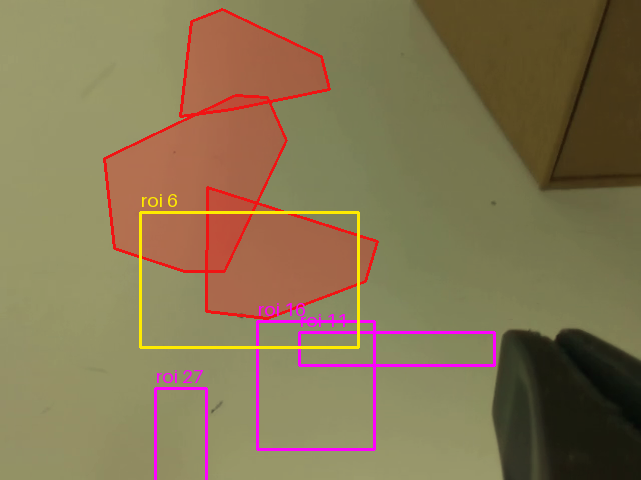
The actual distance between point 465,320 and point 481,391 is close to 0.042 metres.
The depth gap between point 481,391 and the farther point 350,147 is 0.151 metres.
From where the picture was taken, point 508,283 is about 0.310 metres away.
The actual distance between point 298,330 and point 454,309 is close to 0.077 metres.
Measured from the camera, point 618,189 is 0.370 metres away.
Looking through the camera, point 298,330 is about 0.286 metres away.
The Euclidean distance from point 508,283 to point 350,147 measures 0.151 metres.
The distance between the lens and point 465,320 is 0.290 metres.
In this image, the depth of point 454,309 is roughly 0.296 metres.
